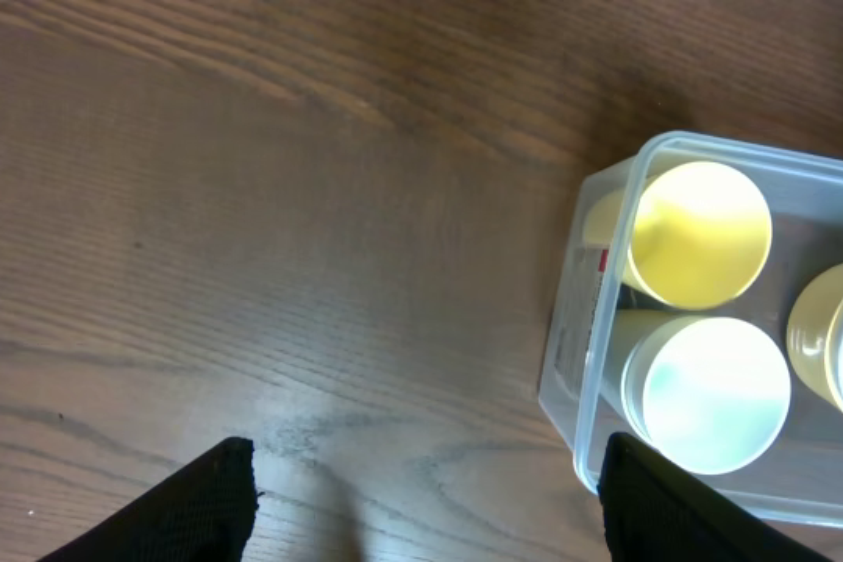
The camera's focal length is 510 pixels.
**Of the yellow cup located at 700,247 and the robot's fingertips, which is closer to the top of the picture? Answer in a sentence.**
The yellow cup located at 700,247 is closer to the top edge than the robot's fingertips.

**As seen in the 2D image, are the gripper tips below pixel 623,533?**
No.

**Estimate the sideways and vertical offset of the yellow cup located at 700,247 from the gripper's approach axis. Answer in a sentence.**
The in-plane displacement from the gripper axis to the yellow cup located at 700,247 amounts to 166 millimeters to the right and 40 millimeters down.

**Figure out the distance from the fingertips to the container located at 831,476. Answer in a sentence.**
The gap from the gripper tips to the container located at 831,476 is around 435 millimeters.

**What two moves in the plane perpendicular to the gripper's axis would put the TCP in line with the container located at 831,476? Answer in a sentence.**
To line the gripper up with the container located at 831,476 in its own frame, it should move 311 millimeters to the right and 226 millimeters down.

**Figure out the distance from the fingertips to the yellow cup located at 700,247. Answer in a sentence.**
The gap from the gripper tips to the yellow cup located at 700,247 is around 267 millimeters.

